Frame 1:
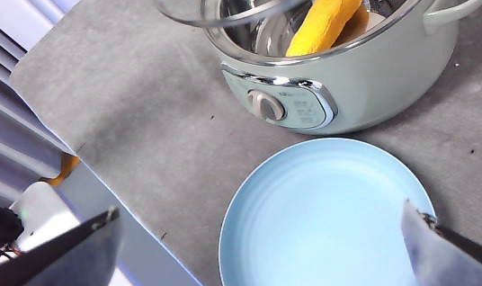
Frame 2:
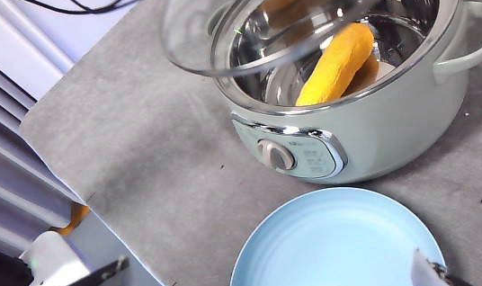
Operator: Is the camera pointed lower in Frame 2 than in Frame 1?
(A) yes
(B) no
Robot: B
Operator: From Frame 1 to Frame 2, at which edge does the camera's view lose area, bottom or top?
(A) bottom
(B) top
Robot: A
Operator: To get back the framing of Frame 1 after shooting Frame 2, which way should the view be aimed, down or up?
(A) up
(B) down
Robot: B
